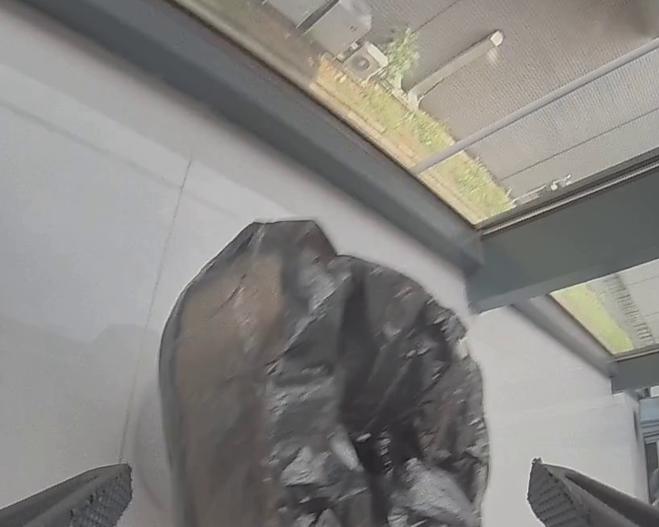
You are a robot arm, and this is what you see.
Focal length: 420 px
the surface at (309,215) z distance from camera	0.621 metres.
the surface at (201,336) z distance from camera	0.239 metres.
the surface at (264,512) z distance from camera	0.181 metres.
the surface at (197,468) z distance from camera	0.210 metres.
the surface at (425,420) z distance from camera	0.323 metres.
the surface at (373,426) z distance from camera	0.333 metres.
